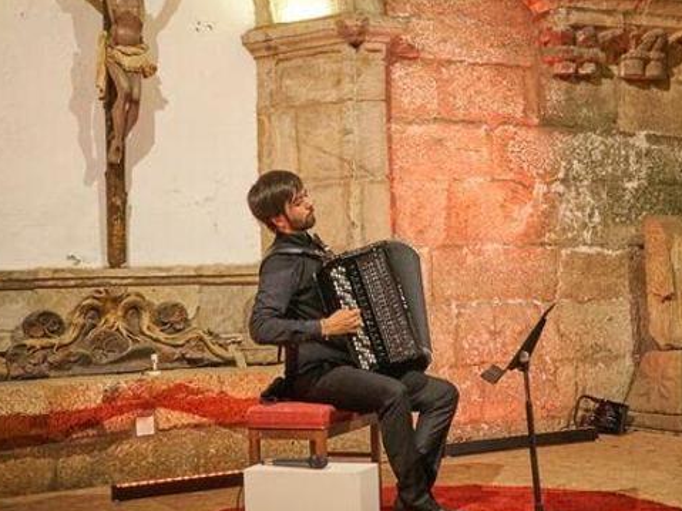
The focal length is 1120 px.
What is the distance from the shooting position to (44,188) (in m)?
5.93

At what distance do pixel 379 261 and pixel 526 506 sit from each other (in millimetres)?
1201

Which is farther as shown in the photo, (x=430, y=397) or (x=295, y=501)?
(x=430, y=397)

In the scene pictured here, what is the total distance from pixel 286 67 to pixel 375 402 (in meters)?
2.71

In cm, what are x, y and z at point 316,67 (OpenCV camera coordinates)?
(-13, -102, 604)

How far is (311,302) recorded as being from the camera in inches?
163

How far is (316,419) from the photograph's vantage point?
12.8 feet

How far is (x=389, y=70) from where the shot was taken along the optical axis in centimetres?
607

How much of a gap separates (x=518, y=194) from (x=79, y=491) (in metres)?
2.88

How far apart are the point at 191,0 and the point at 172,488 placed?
2.74 m

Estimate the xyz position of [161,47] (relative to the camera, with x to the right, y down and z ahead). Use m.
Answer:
(-0.98, -1.14, 6.17)

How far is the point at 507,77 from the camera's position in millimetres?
6394

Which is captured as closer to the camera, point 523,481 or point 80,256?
point 523,481

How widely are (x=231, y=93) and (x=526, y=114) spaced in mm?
1688

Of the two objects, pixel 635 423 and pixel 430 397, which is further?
pixel 635 423

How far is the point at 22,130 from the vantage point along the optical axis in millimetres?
5885

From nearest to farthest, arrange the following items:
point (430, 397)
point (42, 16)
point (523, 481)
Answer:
1. point (430, 397)
2. point (523, 481)
3. point (42, 16)

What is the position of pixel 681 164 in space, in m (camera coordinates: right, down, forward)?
(2.11, -0.57, 6.84)

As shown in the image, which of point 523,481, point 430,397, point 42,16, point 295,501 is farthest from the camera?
point 42,16

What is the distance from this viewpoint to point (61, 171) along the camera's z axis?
5960mm

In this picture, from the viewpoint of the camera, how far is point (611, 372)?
6545 millimetres

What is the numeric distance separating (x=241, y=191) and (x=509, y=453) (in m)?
2.05

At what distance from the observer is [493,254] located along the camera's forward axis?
628cm
